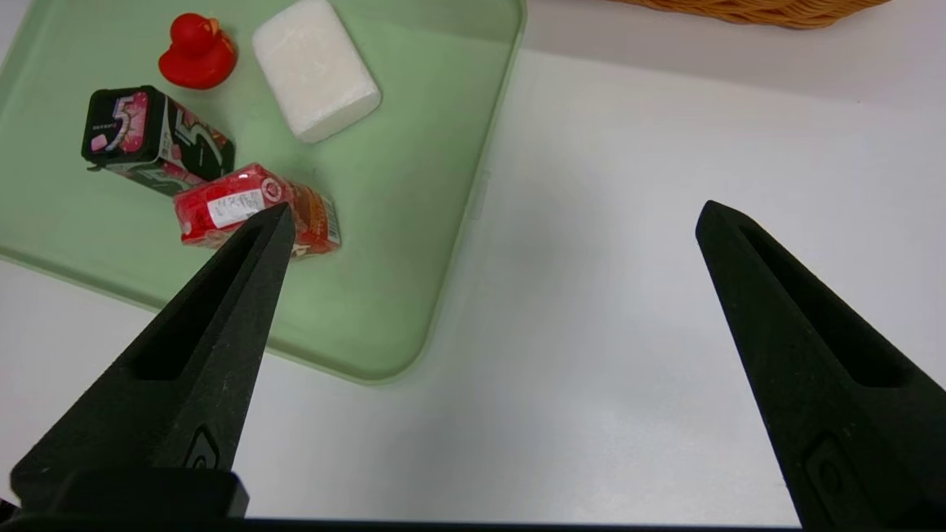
### Toward the black gum box at (152,143): must the white block at (322,84) shift left or right in the frame?
Left

### Based on the photo, is the white block at (322,84) too wide to grip with fingers that open to 140 mm? (yes/no)
No

